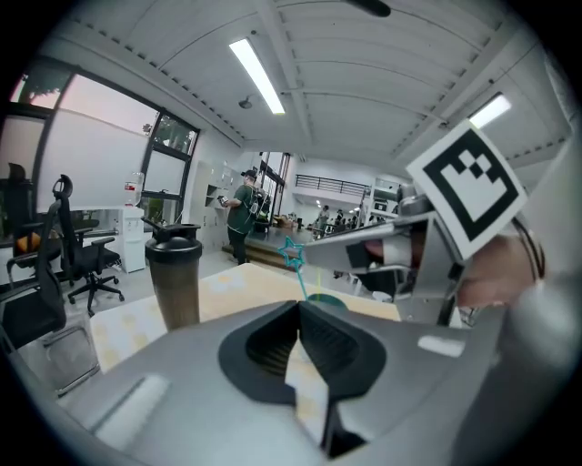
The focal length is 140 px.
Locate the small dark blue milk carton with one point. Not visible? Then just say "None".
None
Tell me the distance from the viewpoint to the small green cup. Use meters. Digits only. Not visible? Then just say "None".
0.25
